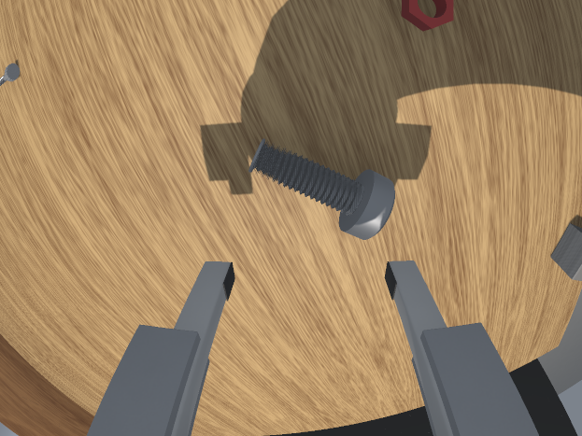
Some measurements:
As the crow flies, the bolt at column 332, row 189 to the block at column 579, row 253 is nine inches.
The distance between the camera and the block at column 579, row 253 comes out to six inches.
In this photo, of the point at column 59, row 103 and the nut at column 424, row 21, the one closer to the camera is the nut at column 424, row 21.
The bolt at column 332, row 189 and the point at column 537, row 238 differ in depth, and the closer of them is the bolt at column 332, row 189.
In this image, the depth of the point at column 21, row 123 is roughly six inches.
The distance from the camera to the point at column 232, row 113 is six inches.
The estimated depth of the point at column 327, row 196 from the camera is six inches.
